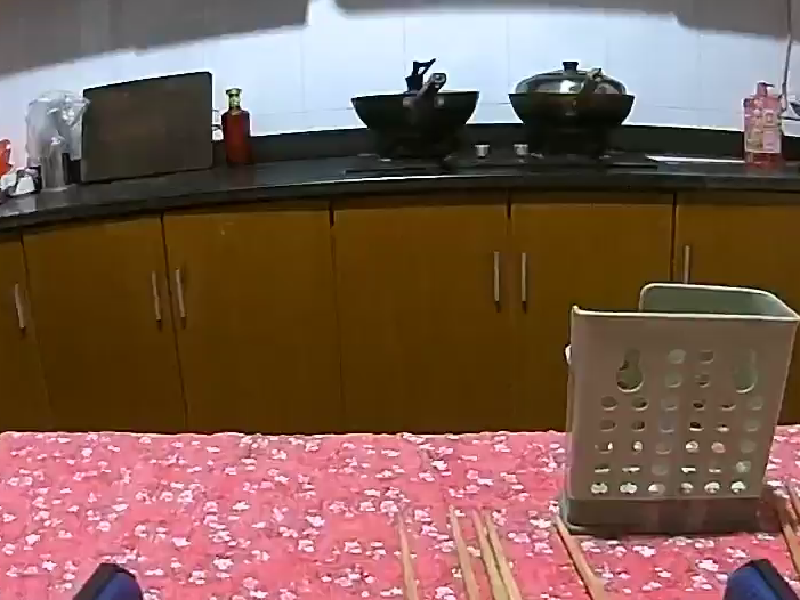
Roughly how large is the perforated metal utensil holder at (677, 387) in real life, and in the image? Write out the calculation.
Actual size ≈ 15.1 cm
Opposite edges: (675, 532), (686, 285)
Apparent size = √((686 − 675)² + (532 − 285)²) = 247 px
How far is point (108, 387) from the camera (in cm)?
152.4
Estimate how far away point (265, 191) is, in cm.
139.8
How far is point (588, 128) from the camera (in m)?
1.601
